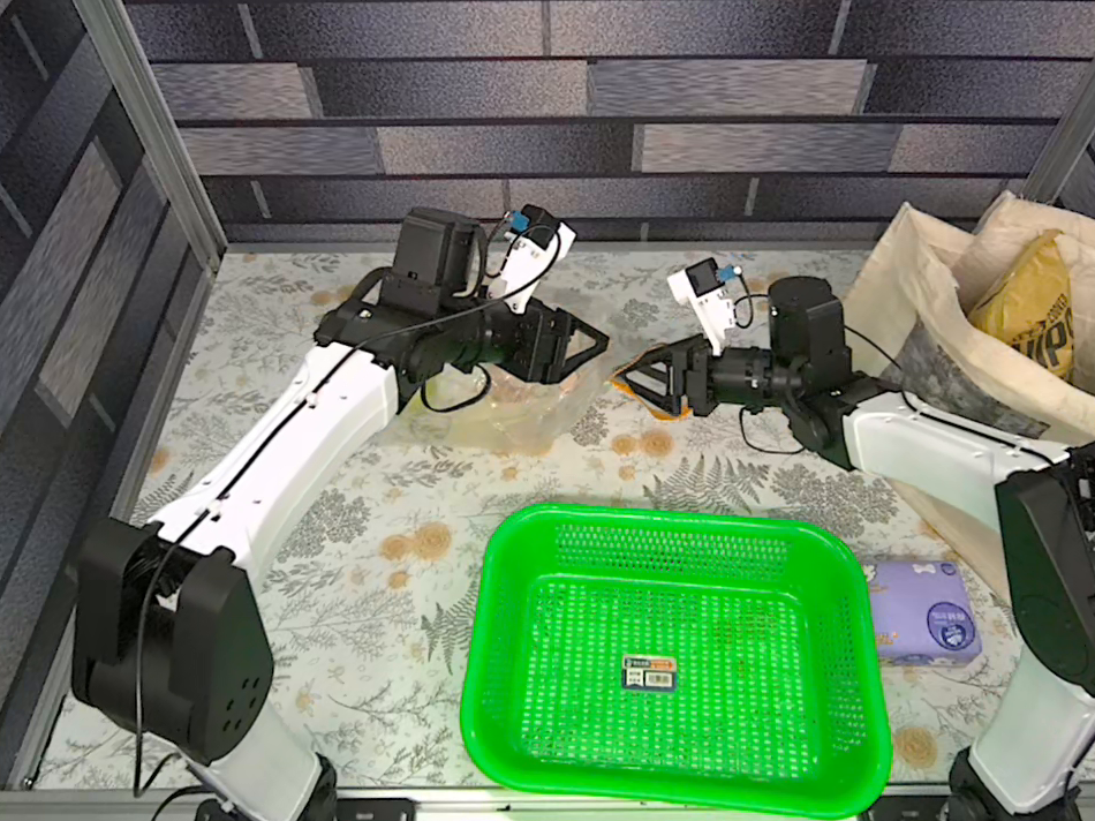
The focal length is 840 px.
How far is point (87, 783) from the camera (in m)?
0.791
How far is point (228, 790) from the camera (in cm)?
57.7
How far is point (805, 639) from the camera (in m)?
0.869
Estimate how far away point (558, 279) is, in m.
1.199
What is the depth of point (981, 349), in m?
0.760
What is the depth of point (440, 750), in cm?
80.7
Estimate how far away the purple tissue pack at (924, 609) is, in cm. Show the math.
Edges: (924, 560), (924, 658)
Physical span ≈ 9.6 cm
Span in the image = 658 − 560 = 98 px
Distance = focal length × physical span / span in the image = 840 × 9.6 / 98 = 82.3 cm
